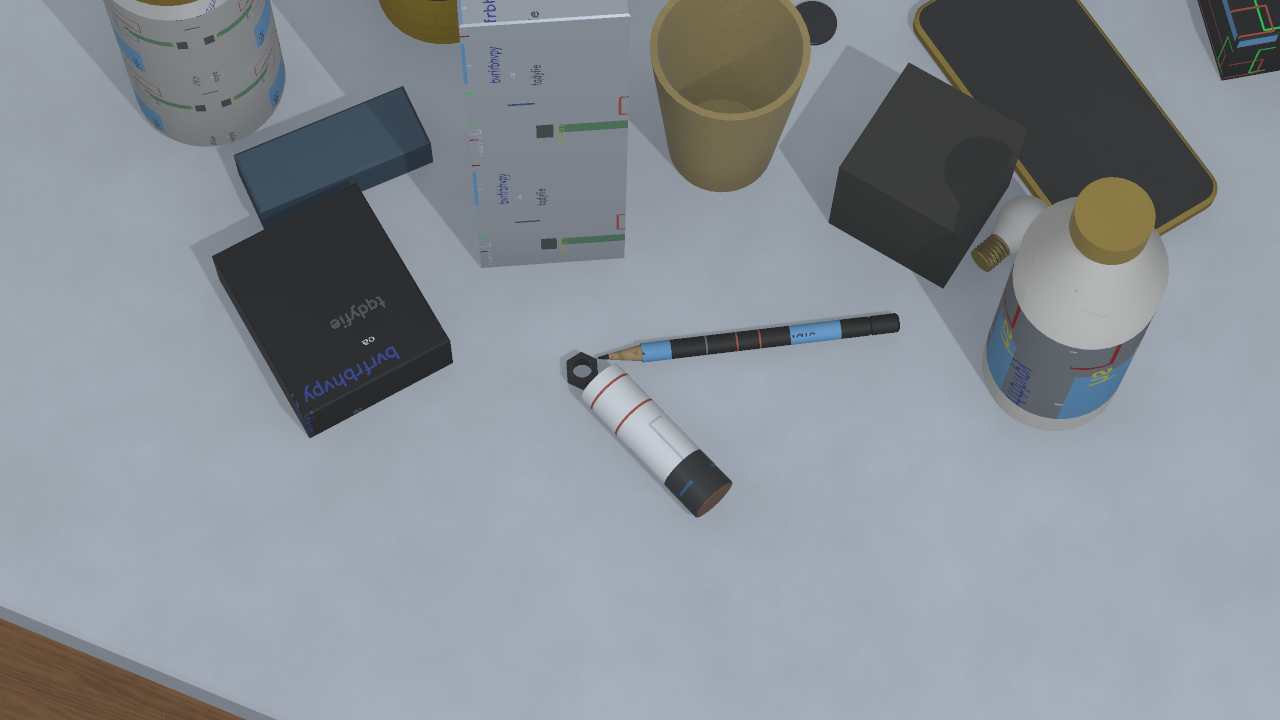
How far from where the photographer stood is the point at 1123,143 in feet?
4.025

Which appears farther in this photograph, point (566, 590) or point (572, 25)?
point (566, 590)

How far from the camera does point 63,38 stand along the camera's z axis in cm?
124.6

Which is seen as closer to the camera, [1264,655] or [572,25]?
[572,25]

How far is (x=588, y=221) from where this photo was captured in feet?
3.848

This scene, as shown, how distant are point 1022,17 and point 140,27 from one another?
38.6 centimetres

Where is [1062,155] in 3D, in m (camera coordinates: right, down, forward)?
(0.182, -0.088, 1.224)

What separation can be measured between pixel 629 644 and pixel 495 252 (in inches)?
6.90

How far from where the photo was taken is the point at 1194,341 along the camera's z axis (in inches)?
47.38

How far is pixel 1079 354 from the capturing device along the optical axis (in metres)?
1.106

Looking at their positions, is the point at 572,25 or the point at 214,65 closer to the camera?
the point at 572,25

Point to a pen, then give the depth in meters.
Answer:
(759, 338), 1.192 meters

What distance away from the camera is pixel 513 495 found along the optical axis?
1174mm

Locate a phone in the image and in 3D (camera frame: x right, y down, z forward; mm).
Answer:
(1066, 100), at (185, -112, 1234)

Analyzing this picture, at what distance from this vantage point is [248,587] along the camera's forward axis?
1.158 meters

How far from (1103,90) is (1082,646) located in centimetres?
24.8

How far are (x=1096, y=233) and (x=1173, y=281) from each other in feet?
0.576

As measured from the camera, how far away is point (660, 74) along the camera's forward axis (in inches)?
45.01

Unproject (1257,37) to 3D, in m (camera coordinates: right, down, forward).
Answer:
(0.263, -0.137, 1.213)
